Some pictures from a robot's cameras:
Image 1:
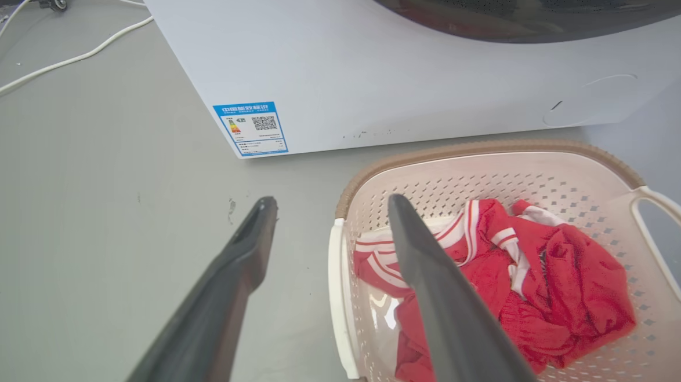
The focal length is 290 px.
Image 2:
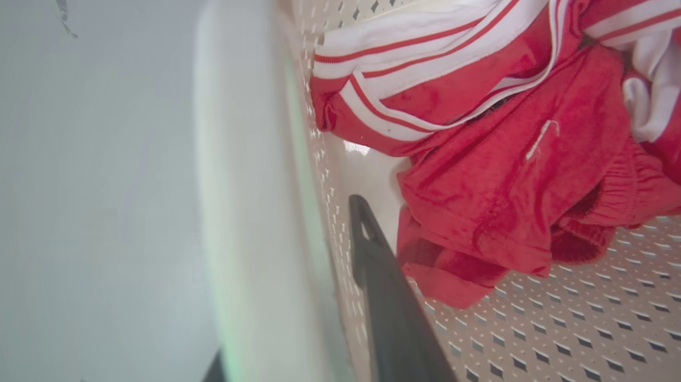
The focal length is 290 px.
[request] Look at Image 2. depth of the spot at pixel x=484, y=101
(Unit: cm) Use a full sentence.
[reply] The camera is separated from the spot at pixel x=484, y=101 by 19.0 cm.
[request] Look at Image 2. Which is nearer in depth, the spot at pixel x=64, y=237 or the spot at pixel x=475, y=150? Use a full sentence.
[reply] Of the spot at pixel x=475, y=150 and the spot at pixel x=64, y=237, the one nearer the lens is the spot at pixel x=475, y=150.
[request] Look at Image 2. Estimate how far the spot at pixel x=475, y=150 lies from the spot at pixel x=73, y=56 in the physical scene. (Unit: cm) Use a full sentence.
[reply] Going straight from the spot at pixel x=73, y=56 to the spot at pixel x=475, y=150 covers 36.6 cm.
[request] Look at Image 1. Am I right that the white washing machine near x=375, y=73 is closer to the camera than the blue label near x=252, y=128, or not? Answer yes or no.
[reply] yes
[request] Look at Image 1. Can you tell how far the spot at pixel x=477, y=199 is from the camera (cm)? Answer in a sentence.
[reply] The distance from the camera to the spot at pixel x=477, y=199 comes out to 36.8 cm.
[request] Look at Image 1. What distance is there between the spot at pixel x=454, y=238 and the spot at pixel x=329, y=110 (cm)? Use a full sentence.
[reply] The spot at pixel x=329, y=110 lies at a distance from the spot at pixel x=454, y=238 of about 22.8 cm.
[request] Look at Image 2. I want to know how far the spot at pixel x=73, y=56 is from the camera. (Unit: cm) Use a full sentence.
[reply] Seen from the camera, the spot at pixel x=73, y=56 lies at a depth of 25.5 cm.
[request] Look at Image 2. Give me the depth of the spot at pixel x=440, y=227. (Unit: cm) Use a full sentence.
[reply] In camera coordinates, the spot at pixel x=440, y=227 has a depth of 20.6 cm.
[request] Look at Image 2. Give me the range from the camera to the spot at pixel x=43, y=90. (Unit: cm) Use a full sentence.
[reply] Seen from the camera, the spot at pixel x=43, y=90 lies at a depth of 26.0 cm.
